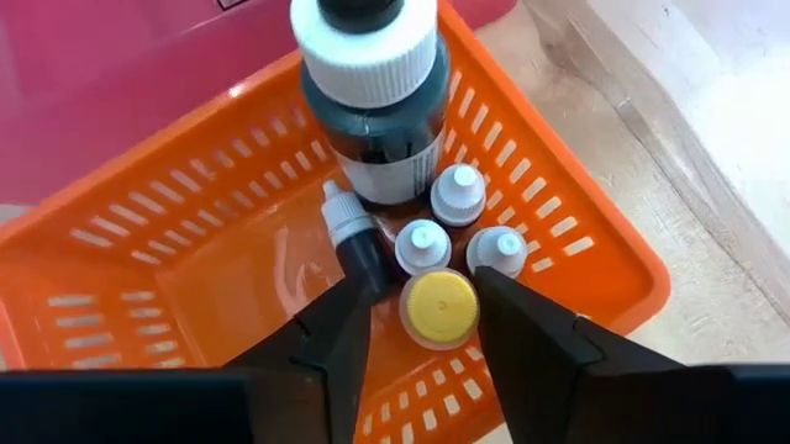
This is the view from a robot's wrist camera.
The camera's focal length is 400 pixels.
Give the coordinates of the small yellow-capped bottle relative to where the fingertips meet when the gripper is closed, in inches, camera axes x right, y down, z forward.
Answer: (0.0, 0.0, -0.8)
